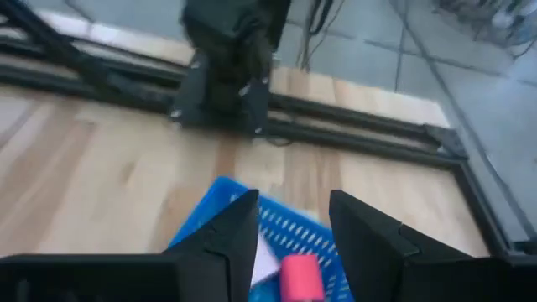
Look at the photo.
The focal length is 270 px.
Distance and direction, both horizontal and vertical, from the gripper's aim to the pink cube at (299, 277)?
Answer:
Right 2 cm; down 12 cm
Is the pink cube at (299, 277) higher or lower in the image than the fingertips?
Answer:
Lower
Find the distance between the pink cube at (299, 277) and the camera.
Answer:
Roughly 23 cm
